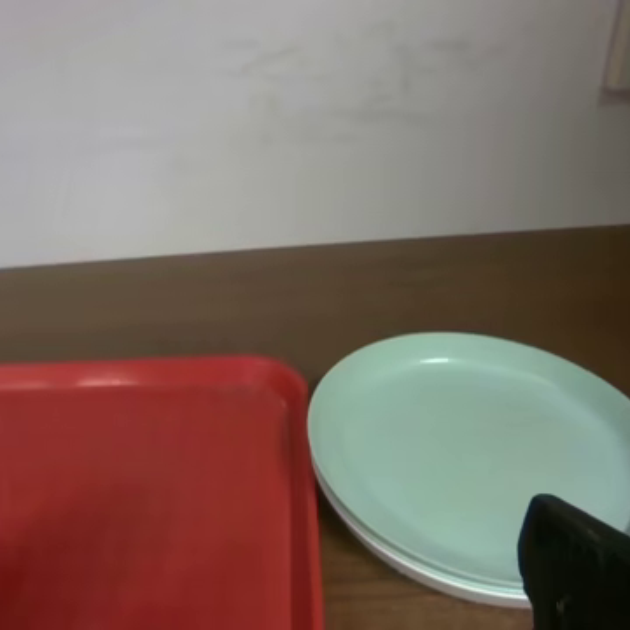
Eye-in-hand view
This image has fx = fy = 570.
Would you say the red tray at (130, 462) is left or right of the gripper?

The red tray at (130, 462)? left.

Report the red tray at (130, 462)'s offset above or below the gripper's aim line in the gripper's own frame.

You'd move 15.8 centimeters down.

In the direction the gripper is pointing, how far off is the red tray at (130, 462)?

I'd say 20.7 centimeters.

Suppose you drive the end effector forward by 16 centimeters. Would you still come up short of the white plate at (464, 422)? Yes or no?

yes

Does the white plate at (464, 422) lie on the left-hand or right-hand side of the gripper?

Right, I think.

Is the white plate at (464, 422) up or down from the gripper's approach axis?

It's down.

